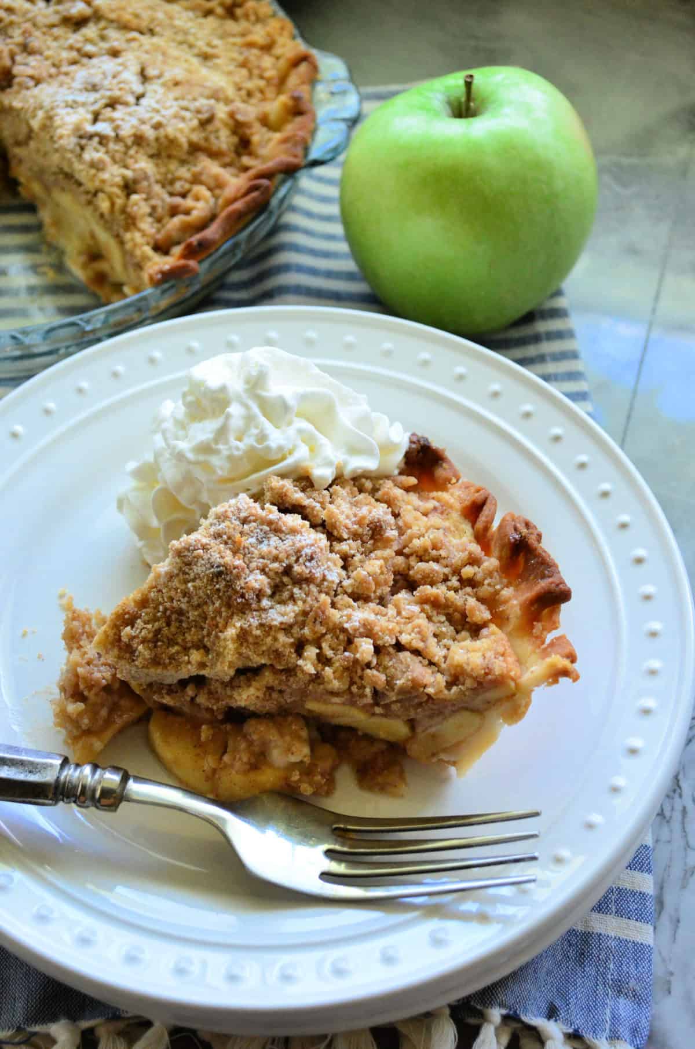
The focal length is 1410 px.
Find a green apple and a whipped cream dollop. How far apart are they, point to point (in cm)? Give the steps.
Green apple: pixel (468, 198), depth: about 42.1 cm
Whipped cream dollop: pixel (251, 440), depth: about 35.6 cm
Difference across the image: about 9.7 cm
Depth difference = 42.1 - 35.6 = 6.5 cm
Distance = sqrt(difference across the image^2 + depth difference^2) = sqrt(9.7^2 + 6.5^2) = 11.7 cm
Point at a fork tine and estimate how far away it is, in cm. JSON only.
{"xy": [423, 888], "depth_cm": 31.2}
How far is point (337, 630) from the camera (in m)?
0.334
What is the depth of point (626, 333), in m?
0.481
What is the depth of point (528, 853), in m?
0.316
